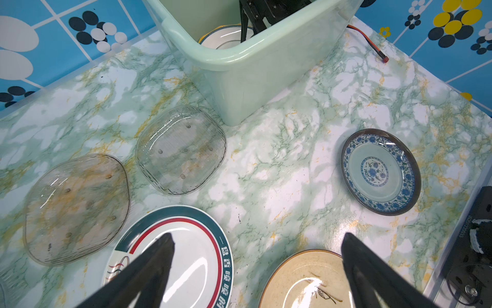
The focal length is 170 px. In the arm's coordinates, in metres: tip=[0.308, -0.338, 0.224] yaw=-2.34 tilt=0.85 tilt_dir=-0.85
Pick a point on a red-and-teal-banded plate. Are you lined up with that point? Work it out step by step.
Red-and-teal-banded plate: pixel (197, 252)
Going straight down, the gripper lands at: (243, 226)
Gap right in the picture ≈ -0.073 m
Gap up in the picture ≈ -0.035 m
Picture right, in the arm's axes = (cos(yaw), sin(yaw)) = (cos(-2.34), sin(-2.34)) = (-0.696, -0.718)
Picture up, in the arm's axes = (-sin(yaw), cos(yaw)) = (0.718, -0.696)
Move = gap right × picture right + gap up × picture up = -0.073 × (-0.696, -0.718) + (-0.035) × (0.718, -0.696) = (0.026, 0.077) m
Goal = tip + move = (0.308, -0.338) + (0.026, 0.077) = (0.334, -0.261) m
Distance to move = √(0.026² + 0.077²) = 0.081 m
Lined up (within 0.02 m)? 0.081 ≥ 0.02, so no
